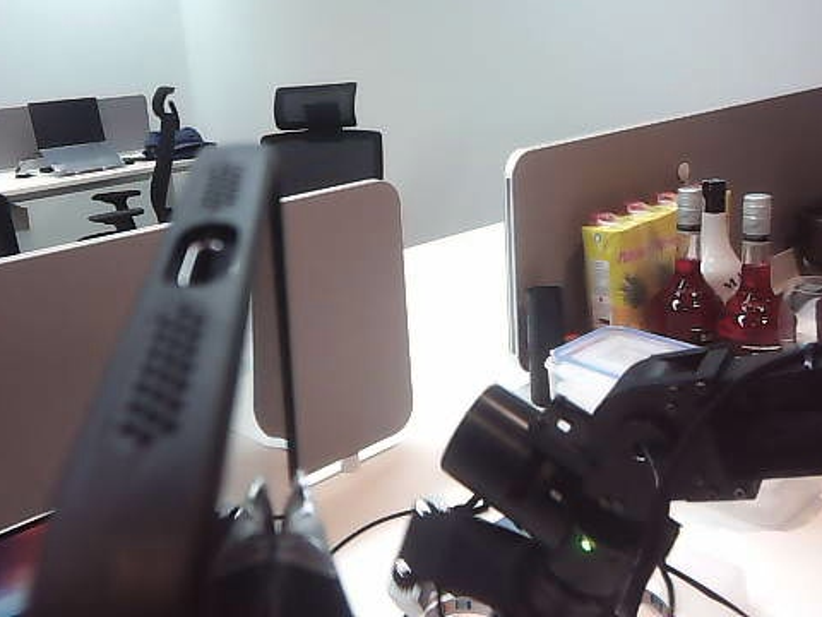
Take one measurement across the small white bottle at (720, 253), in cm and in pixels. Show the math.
Physical size ≈ 16.0 cm
Opposite edges: (720, 180), (720, 299)
Size in the image = 299 − 180 = 119 px
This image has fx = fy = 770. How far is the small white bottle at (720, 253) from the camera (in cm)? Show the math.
Distance = focal length × physical size ÷ size in the image = 770 × 16.0 ÷ 119 = 103.5 cm
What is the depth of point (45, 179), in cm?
381.1
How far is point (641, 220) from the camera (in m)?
1.094
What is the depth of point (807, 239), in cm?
148.0
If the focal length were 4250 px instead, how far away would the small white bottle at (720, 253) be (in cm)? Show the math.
Distance = focal length × physical size ÷ size in the image = 4250 × 16.0 ÷ 119 = 571.4 cm
